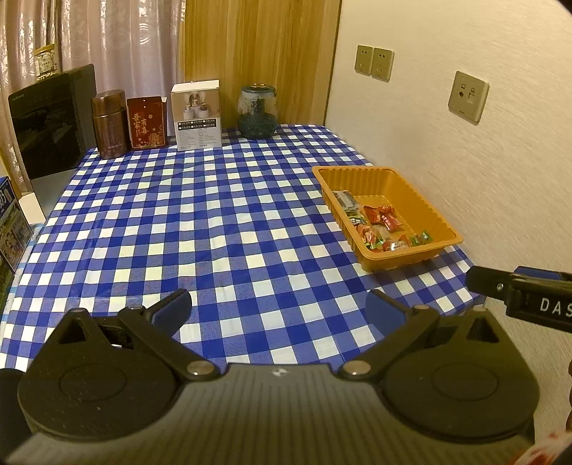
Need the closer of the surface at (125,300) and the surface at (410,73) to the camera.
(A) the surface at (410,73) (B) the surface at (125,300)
(B)
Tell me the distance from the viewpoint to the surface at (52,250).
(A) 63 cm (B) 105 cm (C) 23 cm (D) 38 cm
(D)
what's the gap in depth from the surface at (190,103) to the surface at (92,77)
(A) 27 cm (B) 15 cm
(B)
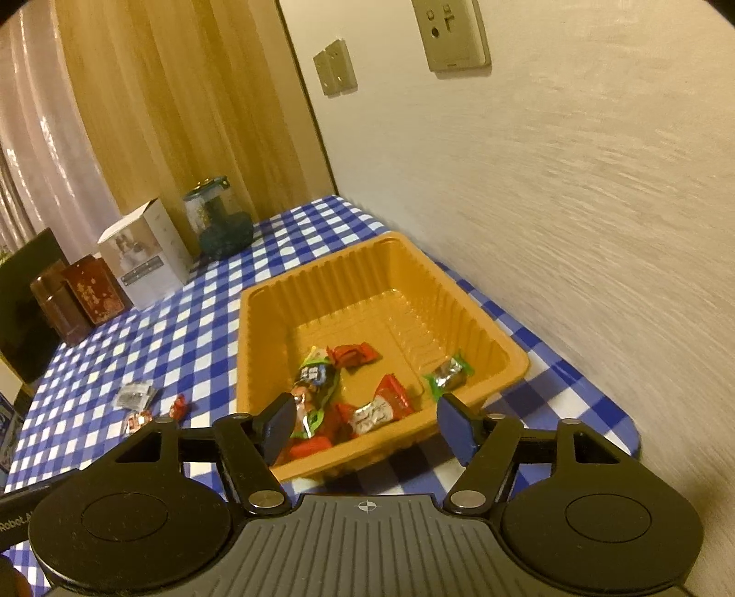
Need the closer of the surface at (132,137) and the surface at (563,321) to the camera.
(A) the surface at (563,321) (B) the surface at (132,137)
(A)
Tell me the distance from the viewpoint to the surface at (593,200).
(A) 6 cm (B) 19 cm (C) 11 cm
(B)
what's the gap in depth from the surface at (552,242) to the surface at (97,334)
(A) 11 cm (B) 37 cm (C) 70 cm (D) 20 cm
(B)
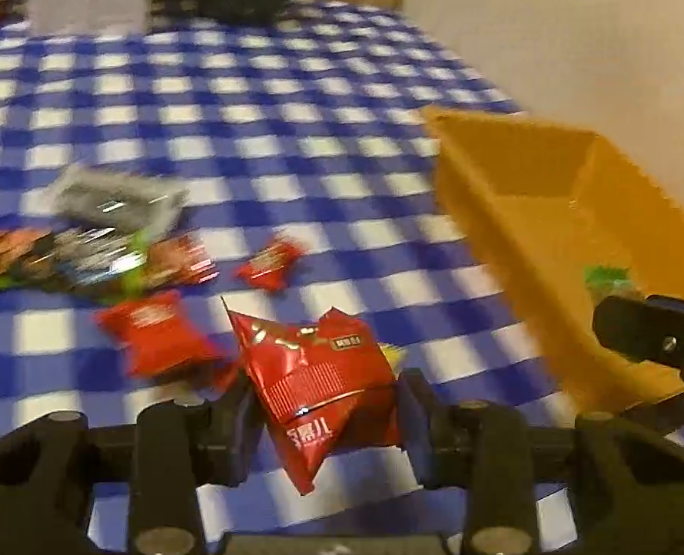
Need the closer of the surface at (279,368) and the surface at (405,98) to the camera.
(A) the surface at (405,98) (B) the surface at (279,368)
(B)
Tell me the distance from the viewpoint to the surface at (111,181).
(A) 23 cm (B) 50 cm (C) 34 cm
(C)
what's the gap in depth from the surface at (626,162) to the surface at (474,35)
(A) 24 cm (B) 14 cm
(A)
